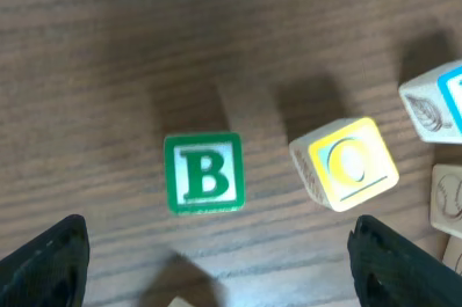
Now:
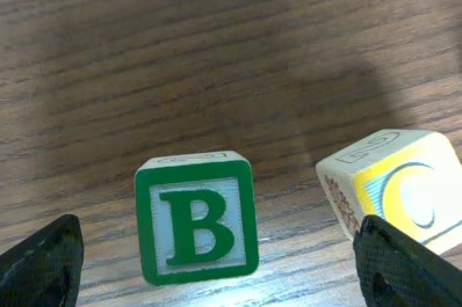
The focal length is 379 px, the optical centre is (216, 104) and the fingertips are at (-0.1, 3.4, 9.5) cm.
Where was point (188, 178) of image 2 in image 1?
[199, 142]
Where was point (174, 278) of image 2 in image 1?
[188, 208]
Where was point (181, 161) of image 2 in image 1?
[195, 133]
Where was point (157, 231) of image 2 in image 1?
[178, 175]
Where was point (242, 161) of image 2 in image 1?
[236, 134]
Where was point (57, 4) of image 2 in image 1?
[106, 24]
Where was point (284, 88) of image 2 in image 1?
[268, 89]
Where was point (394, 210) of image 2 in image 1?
[336, 169]
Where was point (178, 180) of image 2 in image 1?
[193, 143]
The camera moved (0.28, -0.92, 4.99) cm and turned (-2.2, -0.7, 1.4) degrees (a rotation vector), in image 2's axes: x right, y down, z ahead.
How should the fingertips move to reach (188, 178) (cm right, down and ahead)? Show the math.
In image 1: (199, 142)
Lens distortion: small
Without the rotation = (199, 142) rotated by (2.2, 0.7, -1.4) degrees = (204, 128)
Shift in y = 128 − 178 = -50 px
Pixels from centre = 128 − 104 = 24 px
Depth = (focal length × move down − pixels from centre × move ahead) / shift = (379 × (-0.92) − 24 × 4.99) / (-50) = (-348.68 − 119.76) / (-50) = -468.44 / (-50) = 9.4 cm
Right of the camera = (x − centre x) × depth / focal length = (188 − 216) × 9.4 / 379 = -0.7 cm
Down from the camera = (y − centre y) × depth / focal length = (178 − 104) × 9.4 / 379 = 1.8 cm
Offset = (right, down, depth) − fingertips = (-0.7, 1.8, 9.4) − (-0.1, 3.4, 9.5) = (-0.6, -1.6, -0.1) cm
If I closed now, would that point be between the fingertips? maybe
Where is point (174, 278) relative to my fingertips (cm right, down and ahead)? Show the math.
In image 1: (188, 208)
Lens distortion: small
Without the rotation = (188, 208) rotated by (2.2, 0.7, -1.4) degrees = (195, 193)
Shift in y = 193 − 278 = -85 px
Pixels from centre = 193 − 104 = 89 px
Depth = (focal length × move down − pixels from centre × move ahead) / shift = (379 × (-0.92) − 89 × 4.99) / (-85) = (-348.68 − 444.11) / (-85) = -792.79 / (-85) = 9.3 cm
Right of the camera = (x − centre x) × depth / focal length = (174 − 216) × 9.3 / 379 = -1.0 cm
Down from the camera = (y − centre y) × depth / focal length = (278 − 104) × 9.3 / 379 = 4.3 cm
Offset = (right, down, depth) − fingertips = (-1.0, 4.3, 9.3) − (-0.1, 3.4, 9.5) = (-0.9, 0.9, -0.2) cm
If I closed now, would that point be between the fingertips? yes
